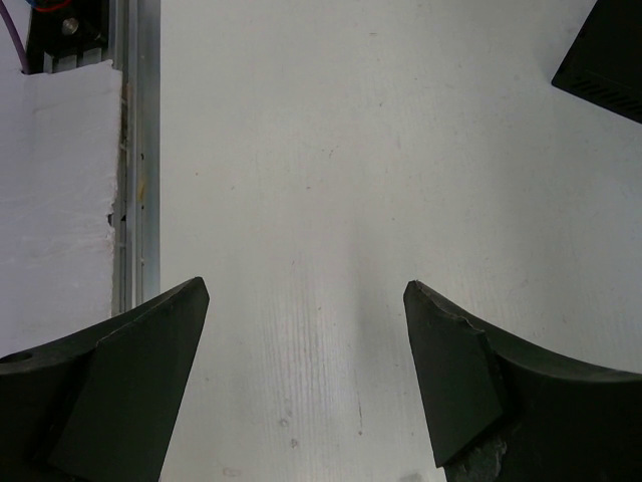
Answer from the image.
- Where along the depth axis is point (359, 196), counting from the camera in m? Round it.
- 0.30 meters
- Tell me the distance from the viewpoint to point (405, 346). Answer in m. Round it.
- 0.28 meters
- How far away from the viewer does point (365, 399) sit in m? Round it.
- 0.27 meters
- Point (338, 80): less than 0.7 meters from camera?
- yes
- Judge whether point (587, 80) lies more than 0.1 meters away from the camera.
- yes
